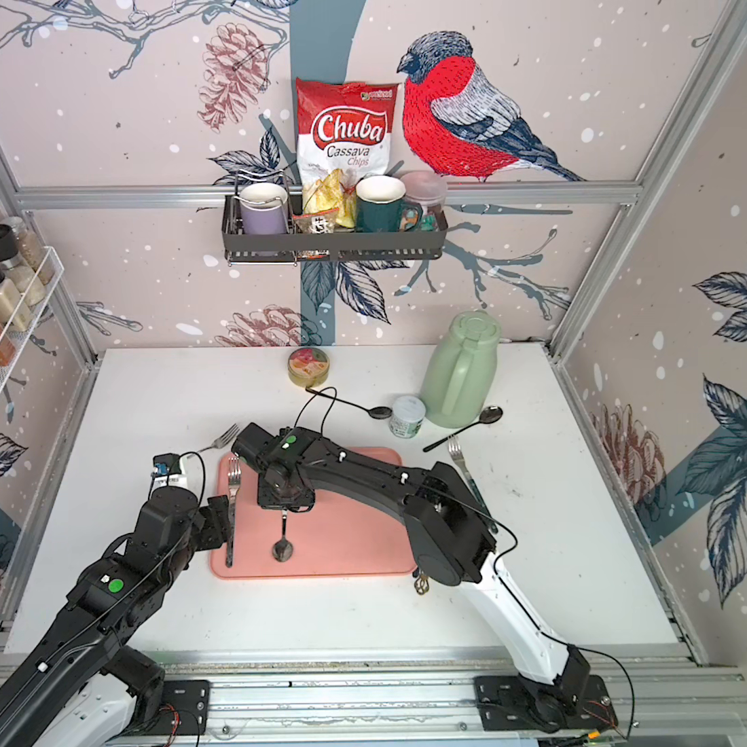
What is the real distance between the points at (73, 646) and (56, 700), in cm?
4.8
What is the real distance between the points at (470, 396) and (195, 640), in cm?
66.7
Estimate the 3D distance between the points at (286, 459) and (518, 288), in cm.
80.9
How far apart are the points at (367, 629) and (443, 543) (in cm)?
33.9
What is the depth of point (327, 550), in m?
0.904
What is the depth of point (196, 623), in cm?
82.9
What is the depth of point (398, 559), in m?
0.888
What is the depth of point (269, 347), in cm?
127.1
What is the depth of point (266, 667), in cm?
80.7
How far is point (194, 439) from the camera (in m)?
1.069
